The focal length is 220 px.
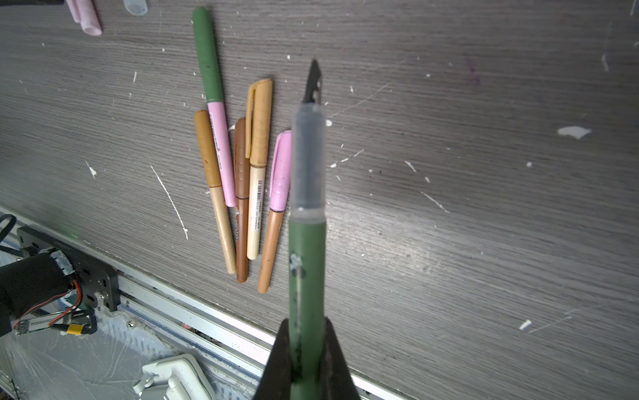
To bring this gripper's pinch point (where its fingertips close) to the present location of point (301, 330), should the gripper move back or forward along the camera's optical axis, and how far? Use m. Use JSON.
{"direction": "back", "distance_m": 0.027}

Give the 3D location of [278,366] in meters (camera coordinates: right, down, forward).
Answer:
(-0.008, 0.046, 0.067)

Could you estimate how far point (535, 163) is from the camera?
12.6cm

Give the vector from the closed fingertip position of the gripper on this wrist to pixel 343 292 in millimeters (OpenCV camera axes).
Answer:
(32, 20, 92)

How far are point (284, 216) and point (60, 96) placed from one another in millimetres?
286

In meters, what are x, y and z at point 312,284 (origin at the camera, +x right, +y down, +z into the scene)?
(0.002, 0.022, 0.065)

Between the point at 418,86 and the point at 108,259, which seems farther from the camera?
the point at 108,259

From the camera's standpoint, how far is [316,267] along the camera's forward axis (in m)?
0.065

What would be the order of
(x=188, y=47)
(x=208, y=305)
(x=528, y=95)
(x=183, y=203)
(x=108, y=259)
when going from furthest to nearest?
1. (x=108, y=259)
2. (x=208, y=305)
3. (x=183, y=203)
4. (x=188, y=47)
5. (x=528, y=95)

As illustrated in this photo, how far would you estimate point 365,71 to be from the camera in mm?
143

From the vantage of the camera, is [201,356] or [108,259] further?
[108,259]

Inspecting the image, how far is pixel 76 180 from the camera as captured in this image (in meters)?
0.274

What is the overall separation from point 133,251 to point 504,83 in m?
0.368

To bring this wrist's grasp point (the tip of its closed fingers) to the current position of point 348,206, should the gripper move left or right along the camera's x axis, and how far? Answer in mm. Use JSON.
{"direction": "right", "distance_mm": 33}

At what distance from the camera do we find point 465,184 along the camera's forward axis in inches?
5.49

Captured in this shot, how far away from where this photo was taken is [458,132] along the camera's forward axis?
134mm

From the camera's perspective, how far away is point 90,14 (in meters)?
0.201

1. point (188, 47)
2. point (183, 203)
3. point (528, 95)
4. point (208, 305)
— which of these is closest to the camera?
point (528, 95)

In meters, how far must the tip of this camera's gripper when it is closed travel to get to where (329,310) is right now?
0.110

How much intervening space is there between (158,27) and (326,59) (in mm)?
147

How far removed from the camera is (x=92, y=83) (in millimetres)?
225

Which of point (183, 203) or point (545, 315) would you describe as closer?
point (545, 315)

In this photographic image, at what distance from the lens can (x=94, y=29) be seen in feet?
0.667

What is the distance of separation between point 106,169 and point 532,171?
0.374 m

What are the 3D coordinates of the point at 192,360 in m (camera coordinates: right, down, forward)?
(-0.133, 0.174, 0.263)

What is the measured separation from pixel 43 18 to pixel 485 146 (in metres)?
0.408

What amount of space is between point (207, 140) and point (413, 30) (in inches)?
6.25
